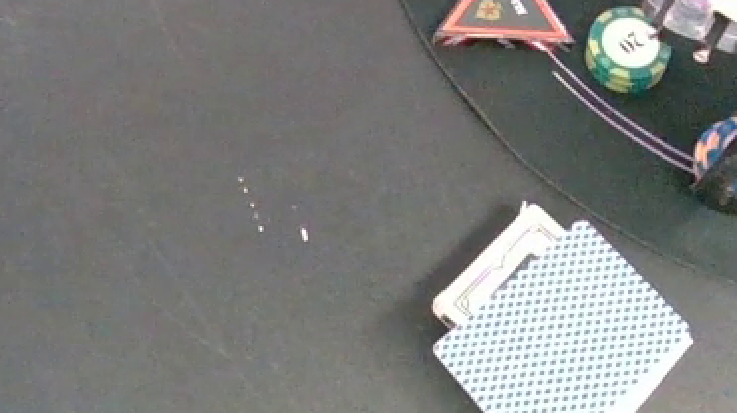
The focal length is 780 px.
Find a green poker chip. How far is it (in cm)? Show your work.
Pixel: (628, 58)
Endpoints: (598, 19), (651, 86)
Size in the image = sqrt((651 - 598)^2 + (86 - 19)^2) = 85 px
Actual size ≈ 4.1 cm
Depth = focal length * actual size / size in the image = 780 * 4.1 / 85 = 37.6 cm
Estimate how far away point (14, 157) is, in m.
0.38
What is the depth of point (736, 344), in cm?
34.5
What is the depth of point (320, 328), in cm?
35.1
